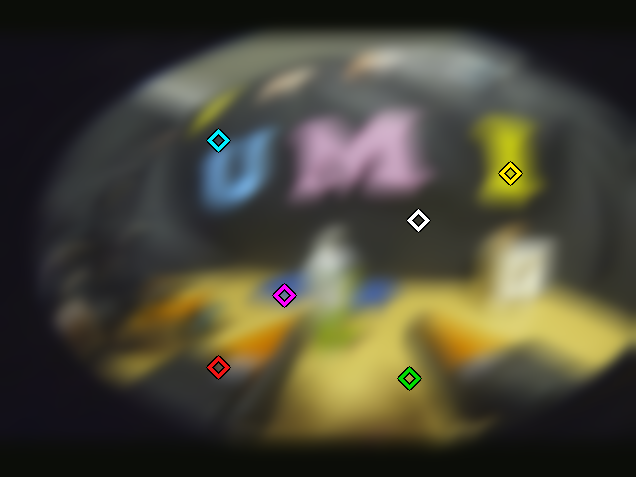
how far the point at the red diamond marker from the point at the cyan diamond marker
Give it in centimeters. 95.0 centimetres
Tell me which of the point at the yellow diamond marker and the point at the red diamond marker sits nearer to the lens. The point at the red diamond marker
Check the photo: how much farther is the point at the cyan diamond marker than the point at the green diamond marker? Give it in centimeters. 60.4 centimetres
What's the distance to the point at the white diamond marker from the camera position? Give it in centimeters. 50.9 centimetres
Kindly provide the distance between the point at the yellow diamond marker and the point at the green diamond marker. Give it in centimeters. 58.9 centimetres
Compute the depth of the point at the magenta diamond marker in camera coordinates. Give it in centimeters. 46.7 centimetres
